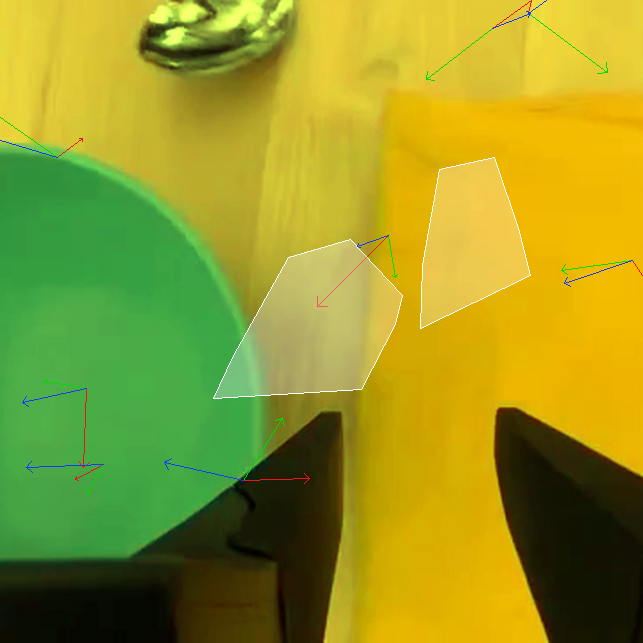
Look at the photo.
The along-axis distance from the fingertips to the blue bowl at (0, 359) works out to 0.08 m.
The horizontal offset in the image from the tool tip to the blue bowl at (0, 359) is 0.13 m left.
